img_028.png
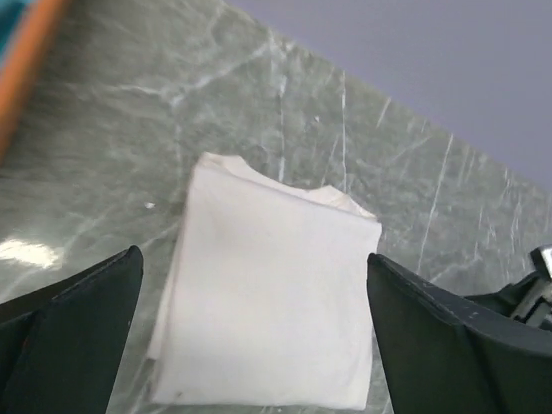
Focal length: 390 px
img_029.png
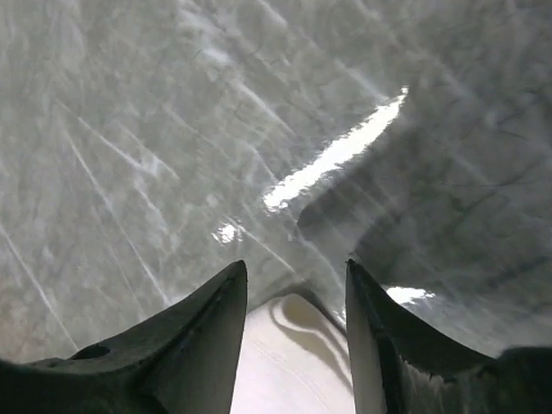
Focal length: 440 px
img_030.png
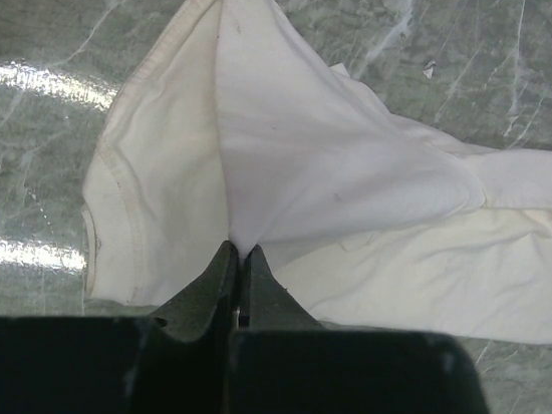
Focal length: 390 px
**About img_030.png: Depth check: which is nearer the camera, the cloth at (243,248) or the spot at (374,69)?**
cloth at (243,248)

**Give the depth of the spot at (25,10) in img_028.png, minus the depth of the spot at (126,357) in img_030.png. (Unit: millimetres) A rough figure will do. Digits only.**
209

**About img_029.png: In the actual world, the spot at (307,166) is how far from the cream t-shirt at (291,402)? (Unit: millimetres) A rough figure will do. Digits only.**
114

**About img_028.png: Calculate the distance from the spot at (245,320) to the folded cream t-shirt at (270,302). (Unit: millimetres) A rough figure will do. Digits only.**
33

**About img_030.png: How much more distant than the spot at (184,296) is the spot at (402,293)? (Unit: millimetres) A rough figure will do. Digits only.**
228

